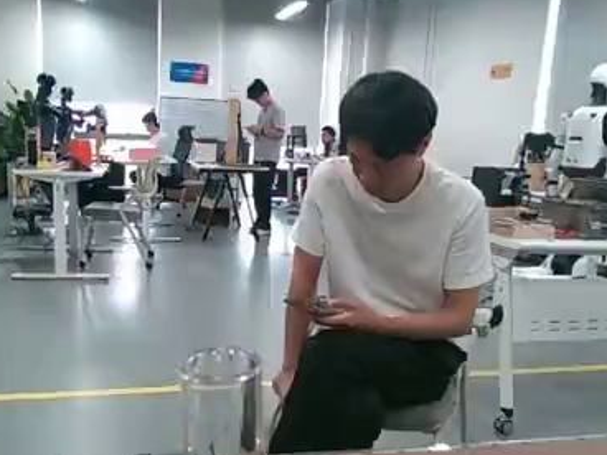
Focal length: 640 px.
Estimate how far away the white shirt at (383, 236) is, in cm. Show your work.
Physical span ≈ 45.3 cm
Edges: (296, 232), (488, 243)
Span in the image = √((488 - 296)² + (243 - 232)²) = 192 px
Depth = focal length × physical span / span in the image = 640 × 45.3 / 192 = 151.0 cm
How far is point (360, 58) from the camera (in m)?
6.565
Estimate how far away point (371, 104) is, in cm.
130.6
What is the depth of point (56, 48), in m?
6.304
